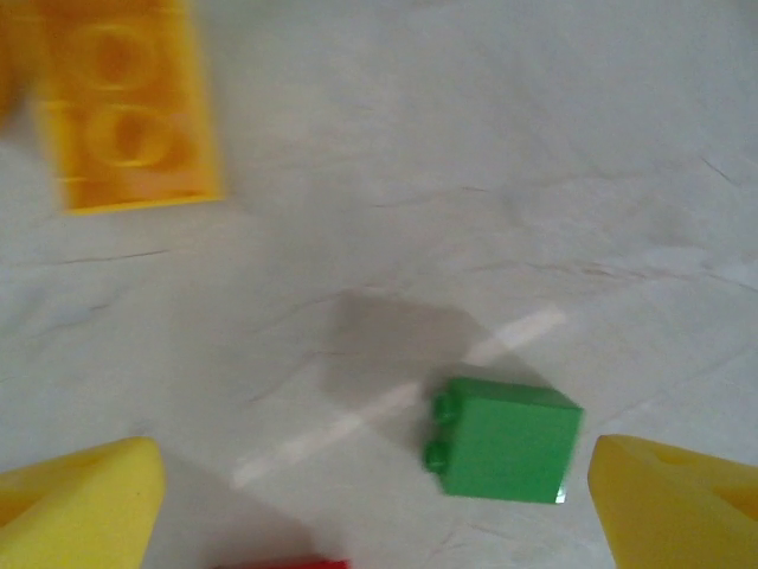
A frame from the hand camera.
<question>Suppose a fan blew on the yellow plate lego at 126,113 from the side that faces the centre of the picture. Which way would it get pushed, left or right?</question>
<answer>left</answer>
<question>Want the yellow plate lego at 126,113 closer to the image centre? Push it from which side, right or left?</question>
<answer>left</answer>
<question>Which side of the loose green lego at 503,439 would you tap to send it away from the middle of the picture, right or left?</question>
<answer>left</answer>
<question>If the image were flipped top to bottom before planning, on which side, right or left, would the loose green lego at 503,439 appear?</question>
<answer>right</answer>
